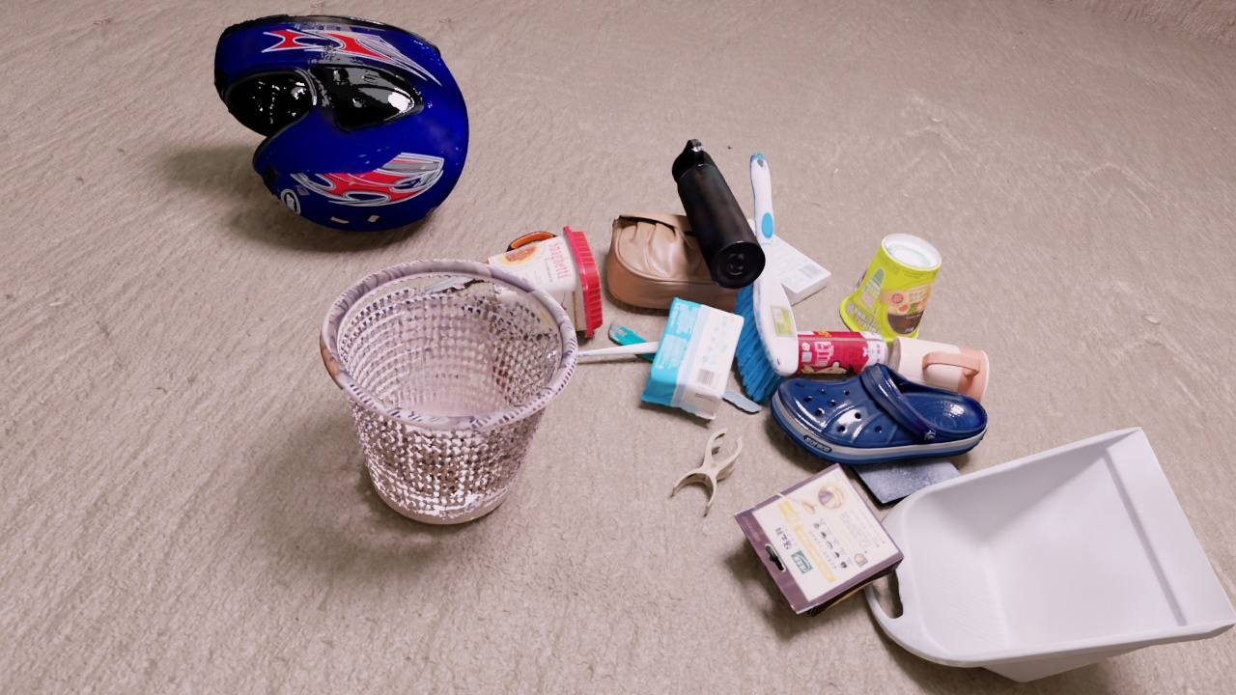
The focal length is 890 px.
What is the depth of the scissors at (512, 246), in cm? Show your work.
Edges: (456, 282), (547, 231)
Physical size across the view ≈ 13.9 cm
Size in pixels = √((547 - 456)² + (282 - 231)²) = 104 px
Distance from the camera = focal length × physical size / size in pixels = 890 × 13.9 / 104 = 119.0 cm
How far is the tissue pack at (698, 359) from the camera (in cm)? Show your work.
Edges: (708, 306), (678, 408)
Physical size across the view ≈ 12.5 cm
Size in pixels = √((708 - 678)² + (408 - 306)²) = 106 px
Distance from the camera = focal length × physical size / size in pixels = 890 × 12.5 / 106 = 105.0 cm
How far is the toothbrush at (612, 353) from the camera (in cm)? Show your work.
Edges: (576, 356), (658, 346)
Physical size across the view ≈ 10.0 cm
Size in pixels = √((658 - 576)² + (356 - 346)²) = 83 px
Distance from the camera = focal length × physical size / size in pixels = 890 × 10.0 / 83 = 107.2 cm
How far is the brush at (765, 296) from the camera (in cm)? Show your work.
Edges: (761, 154), (761, 403)
Physical size across the view ≈ 31.0 cm
Size in pixels = 403 - 154 = 249 px
Distance from the camera = focal length × physical size / size in pixels = 890 × 31.0 / 249 = 110.8 cm
